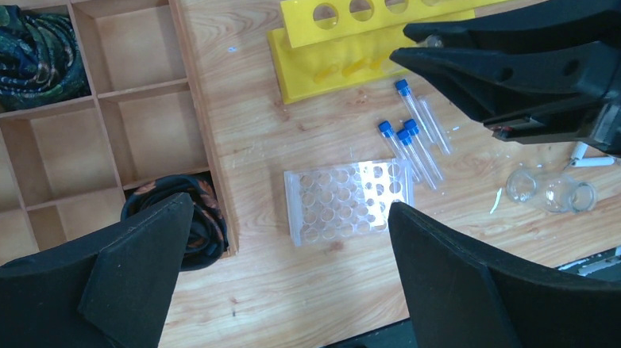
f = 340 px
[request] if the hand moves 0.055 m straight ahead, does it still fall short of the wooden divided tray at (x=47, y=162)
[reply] yes
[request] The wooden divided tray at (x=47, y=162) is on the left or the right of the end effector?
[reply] left
